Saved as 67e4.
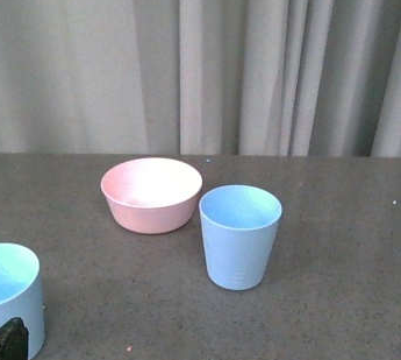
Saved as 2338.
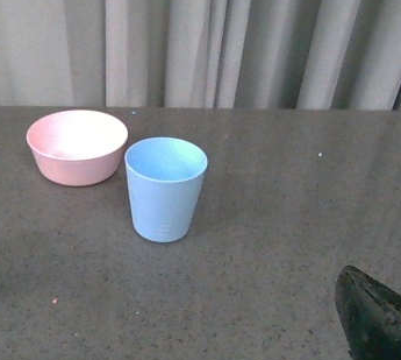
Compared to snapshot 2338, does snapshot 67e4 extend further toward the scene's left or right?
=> left
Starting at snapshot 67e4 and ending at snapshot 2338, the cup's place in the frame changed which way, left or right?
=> left
